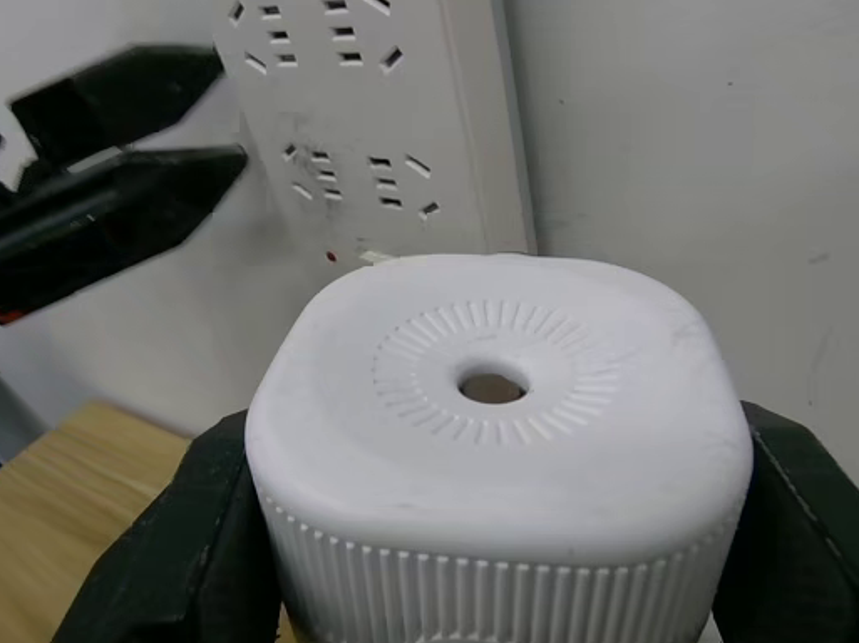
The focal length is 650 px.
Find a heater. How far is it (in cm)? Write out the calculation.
Position in the image: (494, 498)
Opposite edges: (260, 501), (744, 501)
Apparent span = 744 - 260 = 484 px
Physical span ≈ 4.9 cm
Depth = focal length · physical span / apparent span = 650 · 4.9 / 484 = 6.6 cm
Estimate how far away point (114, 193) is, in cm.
17.9
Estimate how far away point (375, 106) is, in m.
0.167
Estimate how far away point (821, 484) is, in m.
0.068
